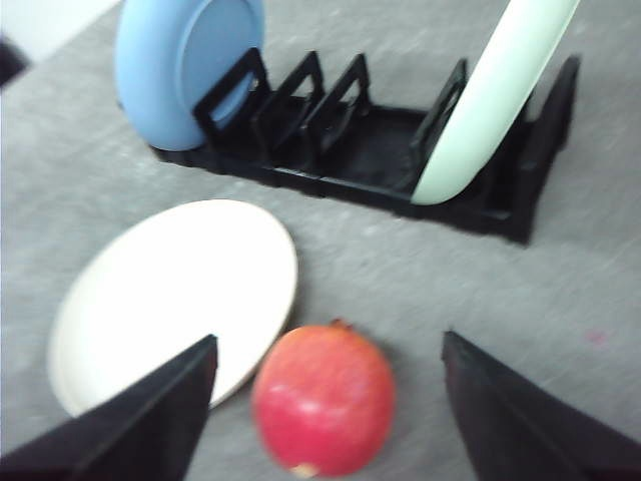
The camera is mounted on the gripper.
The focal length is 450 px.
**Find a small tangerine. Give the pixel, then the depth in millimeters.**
can't see any small tangerine

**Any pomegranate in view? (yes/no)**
yes

